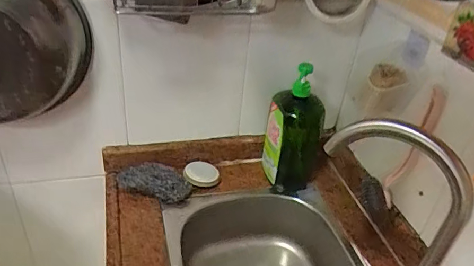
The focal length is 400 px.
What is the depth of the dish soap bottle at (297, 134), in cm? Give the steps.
Edges: (305, 62), (284, 191)
Physical size parallel to the image plane ≈ 28.1 cm
Size in pixels = sqrt((305 - 284)^2 + (191 - 62)^2) = 131 px
Distance from the camera = focal length * physical size / size in pixels = 400 * 28.1 / 131 = 85.8 cm
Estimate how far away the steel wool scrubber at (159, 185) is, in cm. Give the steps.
Edges: (119, 171), (191, 194)
Physical size parallel to the image plane ≈ 16.1 cm
Size in pixels = sqrt((191 - 119)^2 + (194 - 171)^2) = 76 px
Distance from the camera = focal length * physical size / size in pixels = 400 * 16.1 / 76 = 84.7 cm
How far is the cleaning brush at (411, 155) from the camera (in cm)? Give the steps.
Edges: (444, 89), (384, 198)
Physical size parallel to the image plane ≈ 22.6 cm
Size in pixels = sqrt((444 - 384)^2 + (198 - 89)^2) = 124 px
Distance from the camera = focal length * physical size / size in pixels = 400 * 22.6 / 124 = 72.9 cm
